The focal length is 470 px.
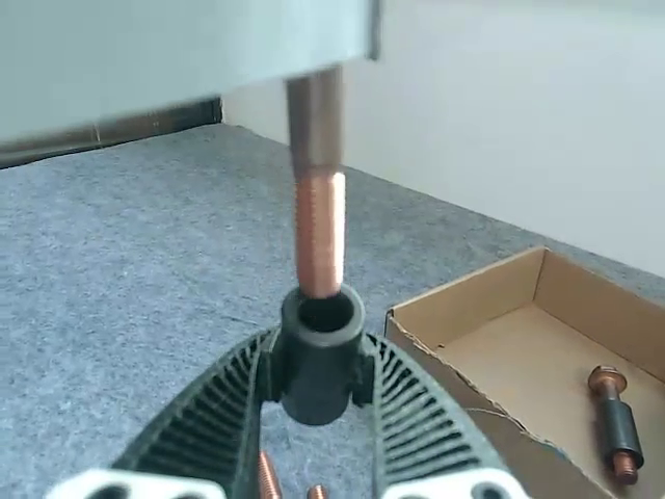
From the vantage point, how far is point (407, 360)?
4.30 inches

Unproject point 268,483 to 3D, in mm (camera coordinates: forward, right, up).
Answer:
(222, -36, -111)

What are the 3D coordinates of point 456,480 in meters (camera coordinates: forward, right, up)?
(0.076, 0.018, -0.037)

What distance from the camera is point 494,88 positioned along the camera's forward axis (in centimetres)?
45.4

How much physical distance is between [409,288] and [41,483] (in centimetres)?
26.9

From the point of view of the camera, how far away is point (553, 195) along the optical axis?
45.5 cm

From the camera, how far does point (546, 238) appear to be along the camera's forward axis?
469mm

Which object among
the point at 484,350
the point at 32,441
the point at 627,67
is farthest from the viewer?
the point at 627,67

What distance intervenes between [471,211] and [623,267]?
15.6 cm

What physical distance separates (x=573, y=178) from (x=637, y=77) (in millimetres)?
97

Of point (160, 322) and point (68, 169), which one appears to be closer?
point (160, 322)

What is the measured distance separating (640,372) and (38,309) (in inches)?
16.46

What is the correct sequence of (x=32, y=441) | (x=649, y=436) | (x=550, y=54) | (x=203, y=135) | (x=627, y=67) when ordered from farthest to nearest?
(x=203, y=135) > (x=550, y=54) > (x=627, y=67) > (x=649, y=436) > (x=32, y=441)

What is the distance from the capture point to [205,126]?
0.75 metres

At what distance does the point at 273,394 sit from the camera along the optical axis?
0.367 ft

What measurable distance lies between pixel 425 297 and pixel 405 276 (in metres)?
0.12

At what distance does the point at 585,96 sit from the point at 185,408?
426 mm

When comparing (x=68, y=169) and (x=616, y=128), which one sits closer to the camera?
(x=616, y=128)

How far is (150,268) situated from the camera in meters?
0.39

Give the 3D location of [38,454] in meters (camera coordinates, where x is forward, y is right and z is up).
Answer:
(0.238, -0.156, -0.104)

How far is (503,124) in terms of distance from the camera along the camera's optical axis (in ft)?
1.51

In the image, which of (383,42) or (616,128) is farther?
(383,42)

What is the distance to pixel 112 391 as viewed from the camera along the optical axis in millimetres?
276
